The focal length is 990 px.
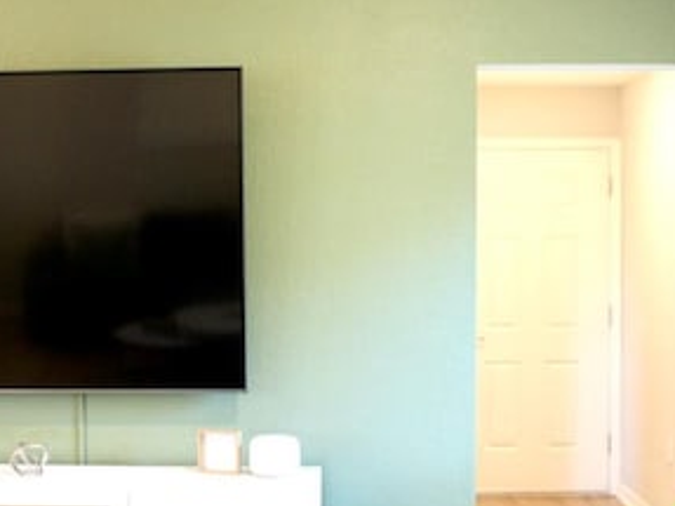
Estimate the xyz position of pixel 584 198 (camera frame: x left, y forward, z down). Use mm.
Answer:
(-1420, 5836, -313)

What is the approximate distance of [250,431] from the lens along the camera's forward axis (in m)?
3.37

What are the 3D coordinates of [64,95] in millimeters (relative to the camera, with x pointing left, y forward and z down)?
(880, 3151, -508)

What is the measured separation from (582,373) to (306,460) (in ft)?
9.47

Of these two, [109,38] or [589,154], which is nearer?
[109,38]

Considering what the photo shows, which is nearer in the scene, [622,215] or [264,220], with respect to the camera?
[264,220]

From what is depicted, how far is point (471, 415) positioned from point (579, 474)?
2.73 meters

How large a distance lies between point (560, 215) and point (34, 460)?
11.6 feet

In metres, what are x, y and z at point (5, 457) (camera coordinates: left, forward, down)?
(1.14, 3.36, 0.71)

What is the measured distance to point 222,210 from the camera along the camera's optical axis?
3.16 meters

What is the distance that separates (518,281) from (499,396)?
676 mm

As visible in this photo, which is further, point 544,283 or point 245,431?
point 544,283

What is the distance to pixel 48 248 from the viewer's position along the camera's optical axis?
317 cm

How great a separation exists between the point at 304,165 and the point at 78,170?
0.75 meters

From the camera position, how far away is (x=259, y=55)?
11.0 ft

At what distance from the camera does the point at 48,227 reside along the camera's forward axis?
10.4 feet

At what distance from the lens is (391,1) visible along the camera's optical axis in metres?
3.36

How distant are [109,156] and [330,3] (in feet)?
2.97

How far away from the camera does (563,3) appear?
339 centimetres

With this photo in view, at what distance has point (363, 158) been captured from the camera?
11.0 ft

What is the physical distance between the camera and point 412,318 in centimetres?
338
